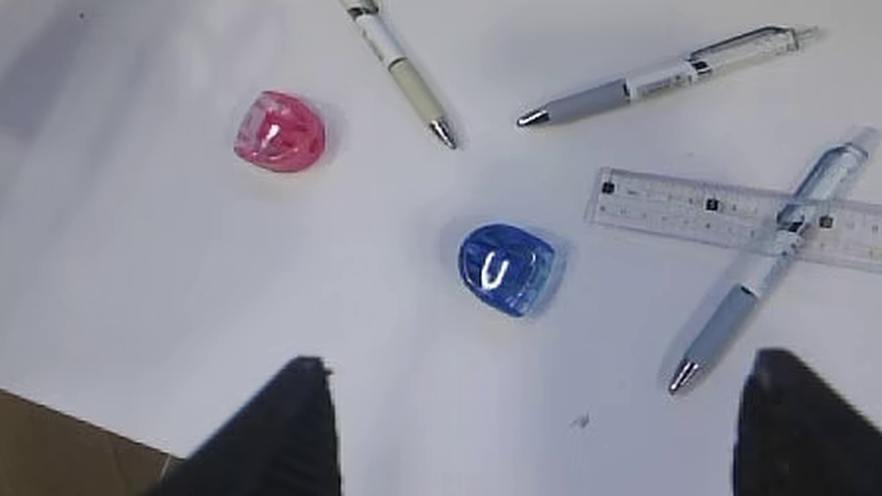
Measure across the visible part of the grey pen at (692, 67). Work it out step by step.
Real span ~ 14.8 cm
Edge pixels: (518, 126), (813, 27)
Apparent span = sqrt((813 - 518)**2 + (126 - 27)**2) = 311 px
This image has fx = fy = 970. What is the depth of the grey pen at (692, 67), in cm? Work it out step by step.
Depth = focal length * real span / apparent span = 970 * 14.8 / 311 = 46.2 cm
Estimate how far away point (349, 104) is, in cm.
49.4
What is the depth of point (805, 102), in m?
0.455
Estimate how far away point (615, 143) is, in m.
0.463
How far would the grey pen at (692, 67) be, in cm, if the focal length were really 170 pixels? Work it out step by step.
Depth = focal length * real span / apparent span = 170 * 14.8 / 311 = 8.1 cm
